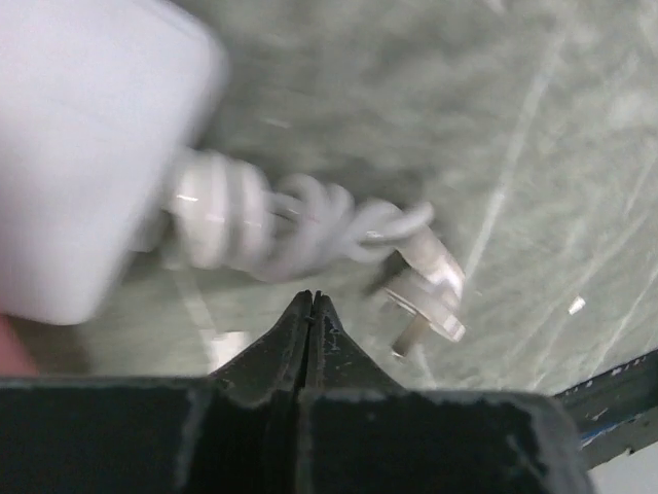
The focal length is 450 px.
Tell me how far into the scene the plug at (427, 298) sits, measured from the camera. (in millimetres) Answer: about 176mm
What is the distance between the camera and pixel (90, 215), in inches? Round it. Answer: about 5in
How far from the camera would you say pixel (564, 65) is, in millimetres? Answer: about 151mm
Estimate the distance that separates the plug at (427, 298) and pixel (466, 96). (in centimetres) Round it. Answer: about 8cm
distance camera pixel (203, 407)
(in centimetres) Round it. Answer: about 4cm
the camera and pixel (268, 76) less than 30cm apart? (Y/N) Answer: Y
